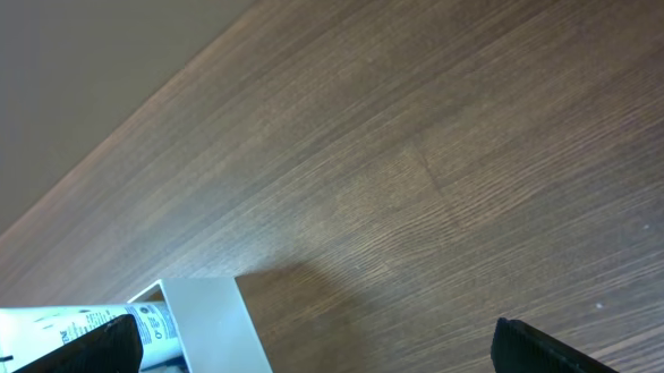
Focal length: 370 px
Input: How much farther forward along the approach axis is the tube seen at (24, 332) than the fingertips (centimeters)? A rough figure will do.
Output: 11
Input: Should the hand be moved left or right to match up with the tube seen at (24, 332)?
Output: left
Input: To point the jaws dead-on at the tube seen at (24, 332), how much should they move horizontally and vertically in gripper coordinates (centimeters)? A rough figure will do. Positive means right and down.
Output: -20, 11
